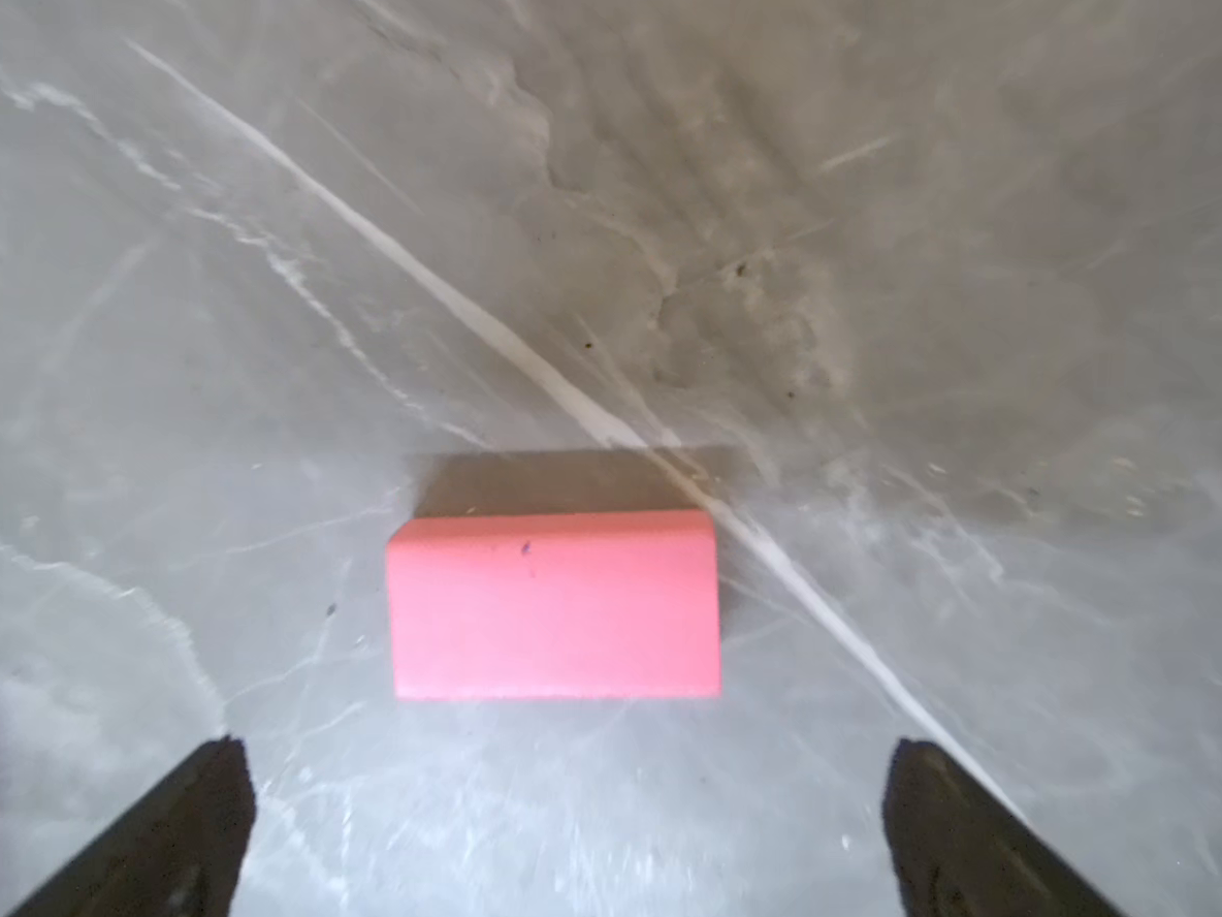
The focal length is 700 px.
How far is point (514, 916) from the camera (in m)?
0.15
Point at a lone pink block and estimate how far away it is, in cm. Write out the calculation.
Location: (553, 607)
Opposite edges: (390, 613), (718, 602)
Span in the image = √((718 - 390)² + (613 - 602)²) = 328 px
Real span ≈ 5.9 cm
Distance from the camera = focal length · real span / span in the image = 700 · 5.9 / 328 = 12.6 cm
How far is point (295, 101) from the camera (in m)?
0.14
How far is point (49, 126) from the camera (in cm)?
14.3
